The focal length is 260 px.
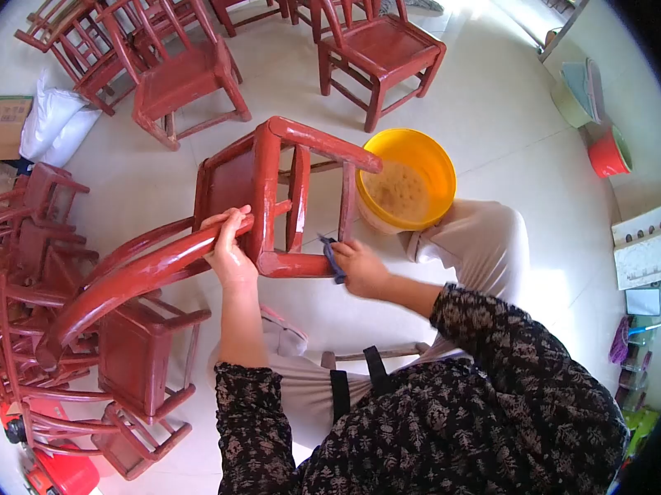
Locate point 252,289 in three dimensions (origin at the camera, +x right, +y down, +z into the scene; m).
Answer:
(-0.112, 0.060, 0.352)

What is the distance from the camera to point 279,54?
113.0cm

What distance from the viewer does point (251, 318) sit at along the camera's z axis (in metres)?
0.342

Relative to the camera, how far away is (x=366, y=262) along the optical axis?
446 millimetres

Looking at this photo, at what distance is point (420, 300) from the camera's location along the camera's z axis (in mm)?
376

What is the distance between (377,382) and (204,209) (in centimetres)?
56.4

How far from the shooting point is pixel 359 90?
1.012 meters

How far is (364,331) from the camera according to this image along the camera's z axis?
31.39 inches

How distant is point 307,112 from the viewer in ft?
4.033

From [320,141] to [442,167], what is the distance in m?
0.381

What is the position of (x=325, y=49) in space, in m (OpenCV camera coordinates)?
(0.001, -0.645, 0.644)

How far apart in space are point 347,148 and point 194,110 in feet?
2.970

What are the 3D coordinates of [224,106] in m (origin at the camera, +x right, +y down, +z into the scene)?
(-0.440, -0.609, 0.894)

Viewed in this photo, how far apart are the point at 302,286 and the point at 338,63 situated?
74.7 cm

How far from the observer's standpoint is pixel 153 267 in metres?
0.256

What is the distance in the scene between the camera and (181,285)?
80.5 cm

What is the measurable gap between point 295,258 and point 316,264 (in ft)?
0.152
